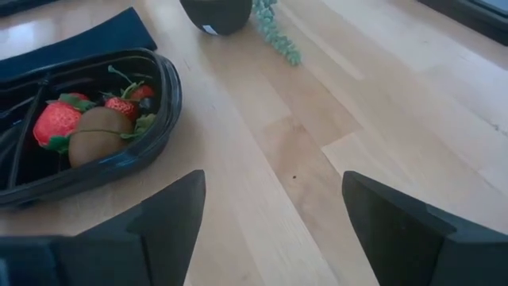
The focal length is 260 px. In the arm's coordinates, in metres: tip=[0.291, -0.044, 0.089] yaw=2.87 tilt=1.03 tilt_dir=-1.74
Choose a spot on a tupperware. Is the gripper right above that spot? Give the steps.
Tupperware: pixel (96, 170)
Where the gripper would land: (288, 252)
Error right in the image: about -0.141 m
Error up in the image: about 0.052 m
Image right, in the arm's axes = (cos(yaw), sin(yaw)) = (cos(2.87), sin(2.87)) = (-0.963, 0.268)
Image up, in the arm's axes = (-sin(yaw), cos(yaw)) = (-0.268, -0.963)
Move = error right * image right + error up * image up = -0.141 * (-0.963, 0.268) + 0.052 * (-0.268, -0.963) = (0.122, -0.088) m
Target = tip + move = (0.291, -0.044) + (0.122, -0.088) = (0.413, -0.132) m
Distance to move = sqrt(0.122^2 + (-0.088)^2) = 0.150 m
Lined up (within 0.02 m)? 0.150 >= 0.02, so no
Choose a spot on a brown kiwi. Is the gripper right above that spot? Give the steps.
Brown kiwi: pixel (99, 134)
Where the gripper would land: (288, 252)
Error right in the image: about -0.154 m
Error up in the image: about 0.089 m
Image right, in the arm's axes = (cos(yaw), sin(yaw)) = (cos(2.87), sin(2.87)) = (-0.963, 0.268)
Image up, in the arm's axes = (-sin(yaw), cos(yaw)) = (-0.268, -0.963)
Move = error right * image right + error up * image up = -0.154 * (-0.963, 0.268) + 0.089 * (-0.268, -0.963) = (0.124, -0.127) m
Target = tip + move = (0.291, -0.044) + (0.124, -0.127) = (0.415, -0.171) m
Distance to move = sqrt(0.124^2 + (-0.127)^2) = 0.177 m
Lined up (within 0.02 m)? 0.177 >= 0.02, so no
